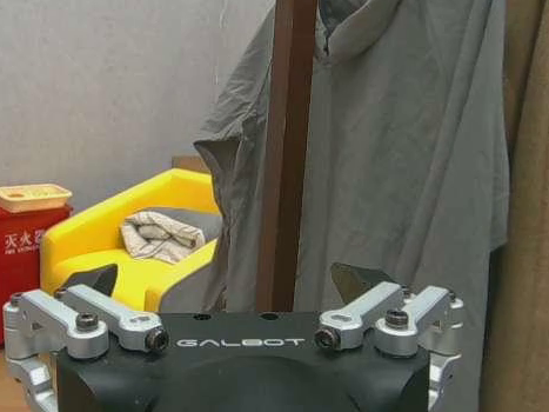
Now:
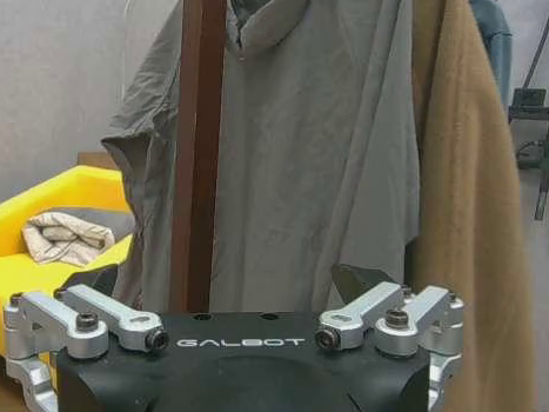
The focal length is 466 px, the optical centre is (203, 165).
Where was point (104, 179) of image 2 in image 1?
[196, 182]
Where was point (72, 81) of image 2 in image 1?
[169, 89]
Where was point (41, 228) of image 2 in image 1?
[137, 226]
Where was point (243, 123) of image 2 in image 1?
[330, 127]
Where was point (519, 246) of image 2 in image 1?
out of view
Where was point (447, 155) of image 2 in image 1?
[541, 162]
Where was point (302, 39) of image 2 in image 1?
[389, 46]
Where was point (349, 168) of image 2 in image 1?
[433, 172]
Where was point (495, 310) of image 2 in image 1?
out of view
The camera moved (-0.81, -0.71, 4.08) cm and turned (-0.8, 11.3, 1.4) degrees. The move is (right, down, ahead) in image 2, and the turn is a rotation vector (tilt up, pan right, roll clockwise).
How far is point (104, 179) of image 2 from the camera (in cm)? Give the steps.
Same point in image 1: (196, 182)
Lens distortion: small
With the camera's turn undone = (196, 182) rotated by (0.8, -11.3, -1.4) degrees = (103, 177)
Shift in y = 177 - 179 = -2 px, too small to triangulate
Depth by eye: about 204.6 cm
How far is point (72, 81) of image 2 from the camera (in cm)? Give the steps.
Same point in image 1: (169, 89)
Lens distortion: small
With the camera's turn undone = (169, 89) rotated by (0.8, -11.3, -1.4) degrees = (72, 82)
Shift in y = 82 - 81 = 1 px, too small to triangulate
Depth by eye: about 238.4 cm
